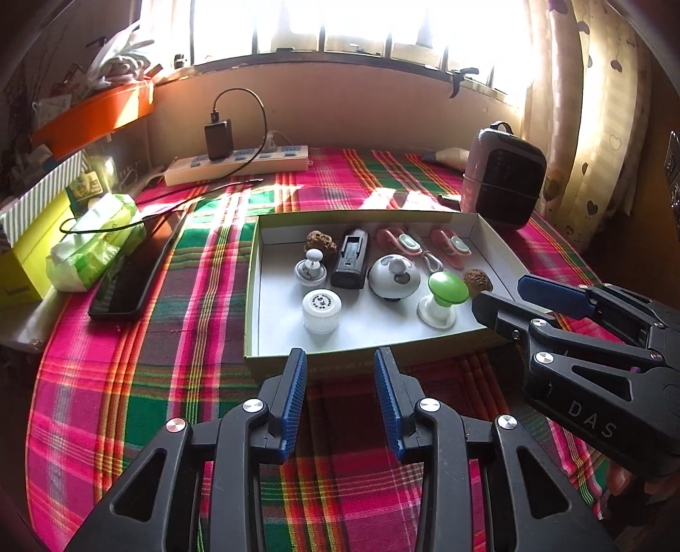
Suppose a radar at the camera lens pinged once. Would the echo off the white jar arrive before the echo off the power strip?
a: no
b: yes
b
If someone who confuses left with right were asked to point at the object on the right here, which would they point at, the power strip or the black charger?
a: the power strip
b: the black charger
a
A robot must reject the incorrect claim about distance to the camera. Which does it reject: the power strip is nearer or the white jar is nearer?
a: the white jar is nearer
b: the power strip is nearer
b
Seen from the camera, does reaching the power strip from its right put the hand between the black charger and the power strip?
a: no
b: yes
b
